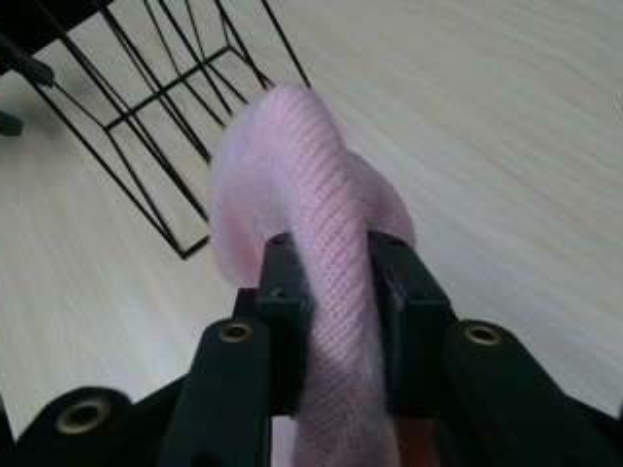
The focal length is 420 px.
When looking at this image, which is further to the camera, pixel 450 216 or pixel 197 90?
pixel 197 90

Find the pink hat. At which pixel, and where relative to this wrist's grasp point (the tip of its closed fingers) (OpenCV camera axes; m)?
(308,222), offset (-0.004, -0.009, -0.027)

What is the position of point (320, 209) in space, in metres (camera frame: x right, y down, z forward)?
(0.002, -0.005, 0.085)

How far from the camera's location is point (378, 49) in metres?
0.405

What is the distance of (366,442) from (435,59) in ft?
1.240

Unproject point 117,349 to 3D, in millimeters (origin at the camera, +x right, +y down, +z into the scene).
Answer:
(-146, 87, 312)

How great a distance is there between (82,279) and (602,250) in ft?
1.273

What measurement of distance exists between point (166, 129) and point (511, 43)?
32.5 cm

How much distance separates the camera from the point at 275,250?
95 millimetres

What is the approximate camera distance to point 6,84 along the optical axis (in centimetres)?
49.6

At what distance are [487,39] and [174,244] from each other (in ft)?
1.076

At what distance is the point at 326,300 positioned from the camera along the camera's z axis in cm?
8.0

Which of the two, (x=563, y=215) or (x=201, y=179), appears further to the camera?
(x=201, y=179)

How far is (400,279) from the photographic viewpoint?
3.24 inches

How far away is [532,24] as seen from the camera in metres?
0.384

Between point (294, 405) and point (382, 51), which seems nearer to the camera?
point (294, 405)

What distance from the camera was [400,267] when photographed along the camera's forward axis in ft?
0.286

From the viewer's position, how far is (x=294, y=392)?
8.1cm
